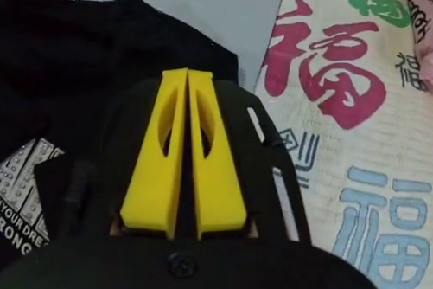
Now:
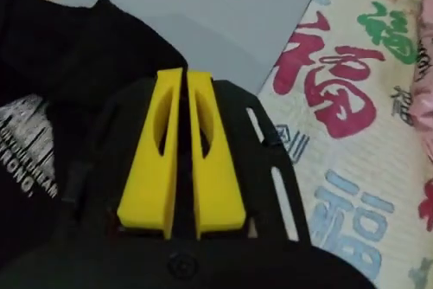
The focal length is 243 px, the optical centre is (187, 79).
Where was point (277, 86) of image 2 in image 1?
[270, 87]
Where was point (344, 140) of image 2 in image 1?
[358, 128]
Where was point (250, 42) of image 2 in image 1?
[230, 48]
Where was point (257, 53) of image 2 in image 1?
[240, 57]
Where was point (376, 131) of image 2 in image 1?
[390, 109]
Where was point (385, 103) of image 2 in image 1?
[392, 75]
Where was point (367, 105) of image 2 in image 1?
[373, 82]
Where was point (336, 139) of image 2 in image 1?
[349, 130]
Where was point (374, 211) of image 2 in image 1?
[410, 197]
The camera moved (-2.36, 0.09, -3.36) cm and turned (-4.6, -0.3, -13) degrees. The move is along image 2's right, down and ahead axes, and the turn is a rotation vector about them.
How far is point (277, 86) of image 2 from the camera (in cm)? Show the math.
Same point in image 1: (270, 87)
Lens distortion: small
With the camera's turn undone = (270, 87) rotated by (4.6, 0.3, 13) degrees = (269, 86)
Parallax in x = 269 - 277 = -8 px, too small to triangulate
Estimated depth ≈ 32.2 cm
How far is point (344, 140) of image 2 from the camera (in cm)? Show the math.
Same point in image 1: (358, 128)
Lens distortion: too large to triangulate
Estimated depth ≈ 27.7 cm
